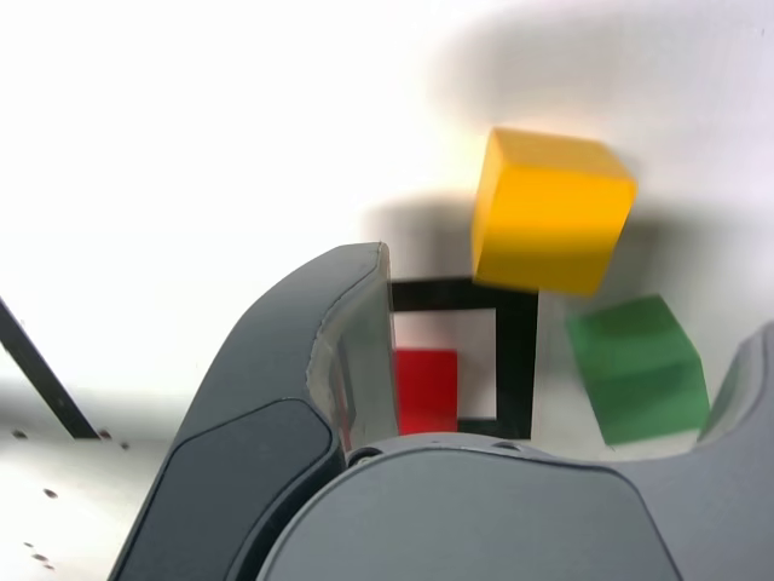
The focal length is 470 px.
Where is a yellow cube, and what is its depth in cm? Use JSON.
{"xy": [554, 199], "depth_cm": 13.6}
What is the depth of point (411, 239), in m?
0.196
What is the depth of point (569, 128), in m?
0.165
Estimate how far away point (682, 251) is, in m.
0.185
